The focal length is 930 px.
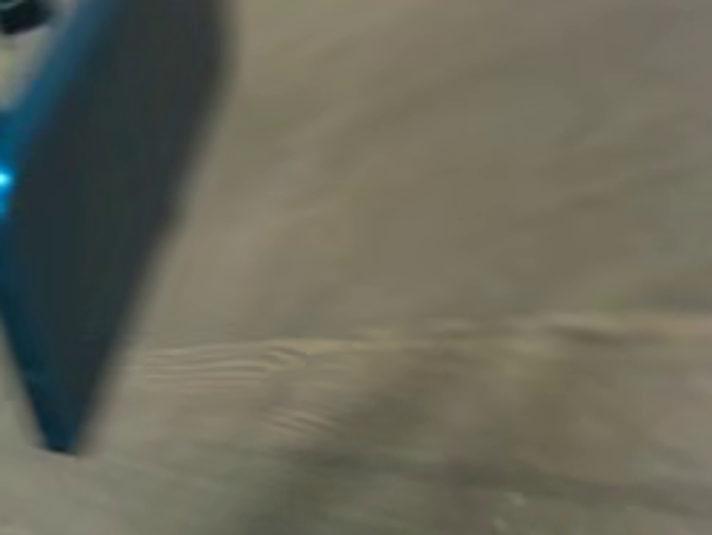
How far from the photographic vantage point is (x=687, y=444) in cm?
30.9

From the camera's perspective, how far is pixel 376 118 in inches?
26.00

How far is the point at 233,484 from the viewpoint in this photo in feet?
1.604

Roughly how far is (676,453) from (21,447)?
626 millimetres

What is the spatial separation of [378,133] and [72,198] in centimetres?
47.8

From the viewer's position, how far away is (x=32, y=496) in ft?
2.273

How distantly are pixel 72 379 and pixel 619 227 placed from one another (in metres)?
0.281

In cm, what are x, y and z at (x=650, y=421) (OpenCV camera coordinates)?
(10.0, 5.3, 32.5)

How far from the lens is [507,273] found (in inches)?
17.27

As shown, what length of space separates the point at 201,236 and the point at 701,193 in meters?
0.474

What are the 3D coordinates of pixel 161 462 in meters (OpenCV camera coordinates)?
(-0.123, 0.123, 0.568)

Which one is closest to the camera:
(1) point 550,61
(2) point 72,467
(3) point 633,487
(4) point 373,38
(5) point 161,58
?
(5) point 161,58

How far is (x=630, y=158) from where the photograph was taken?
428mm

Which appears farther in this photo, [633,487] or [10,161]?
[633,487]

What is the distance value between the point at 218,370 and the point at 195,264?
16.9 centimetres

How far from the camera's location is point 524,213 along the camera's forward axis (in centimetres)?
45.8

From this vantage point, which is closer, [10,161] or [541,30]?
[10,161]

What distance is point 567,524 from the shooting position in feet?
1.051

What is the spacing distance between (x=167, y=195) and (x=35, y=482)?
1.810 feet

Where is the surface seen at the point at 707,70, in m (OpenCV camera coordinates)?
(0.150, -0.084, 0.429)

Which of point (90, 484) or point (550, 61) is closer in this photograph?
point (550, 61)

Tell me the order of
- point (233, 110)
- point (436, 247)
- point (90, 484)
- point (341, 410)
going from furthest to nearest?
point (233, 110)
point (90, 484)
point (436, 247)
point (341, 410)

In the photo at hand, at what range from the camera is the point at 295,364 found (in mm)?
524
